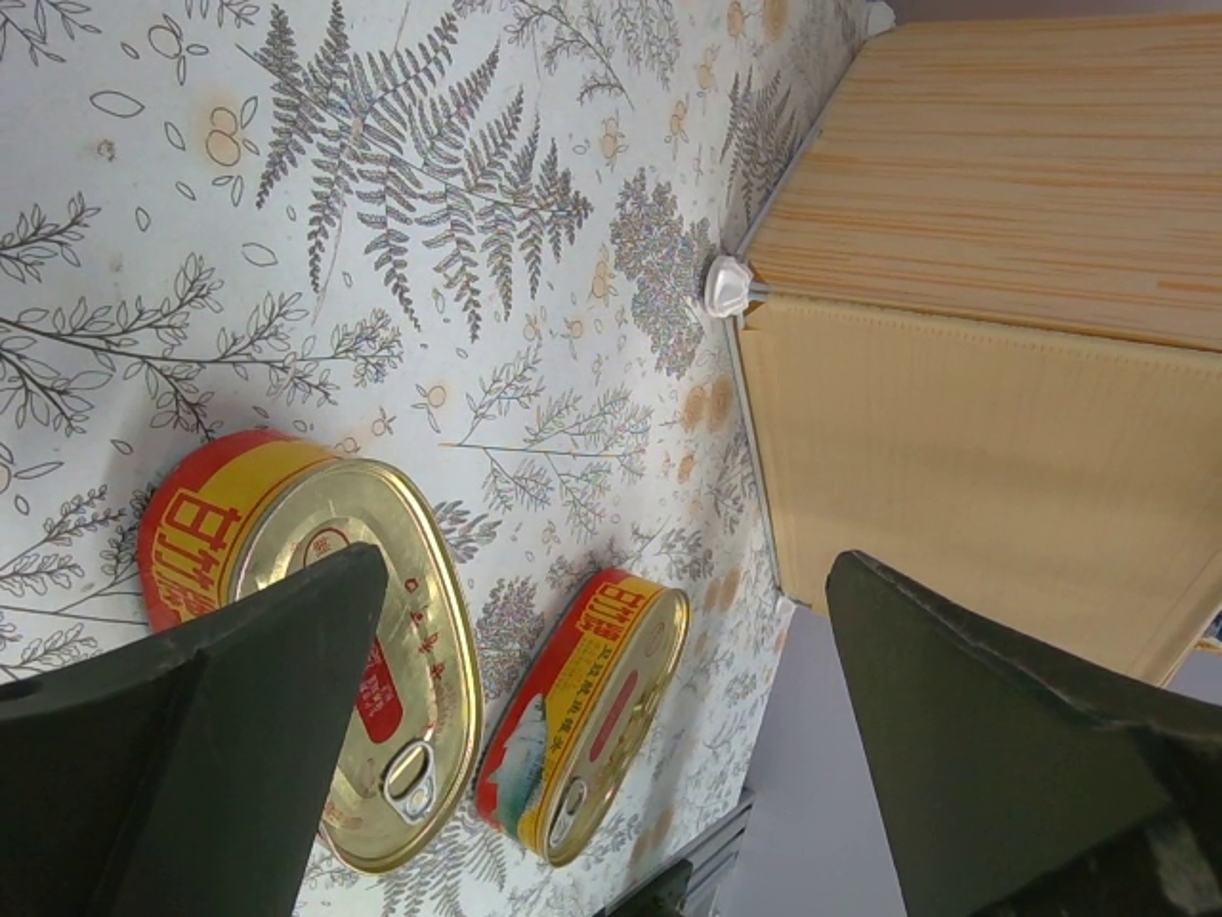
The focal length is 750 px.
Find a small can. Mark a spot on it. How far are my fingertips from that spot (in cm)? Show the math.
Where the fingertips would meet: at (597, 561), depth ≈ 14.9 cm
Small can: at (566, 744), depth ≈ 33.4 cm
Forward = object depth - fingertip depth = 33.4 - 14.9 = 18.5 cm
Right of the fingertips ≈ -1.9 cm
Down from the fingertips ≈ 10.6 cm
Total distance = sqrt(forward^2 + right^2 + down^2) = sqrt(18.5^2 + (-1.9)^2 + 10.6^2) = 21.4 cm
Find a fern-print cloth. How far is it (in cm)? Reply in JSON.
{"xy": [409, 234], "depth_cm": 23.8}
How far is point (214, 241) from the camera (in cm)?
18.5
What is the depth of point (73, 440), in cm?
16.9
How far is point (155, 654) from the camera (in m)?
0.089
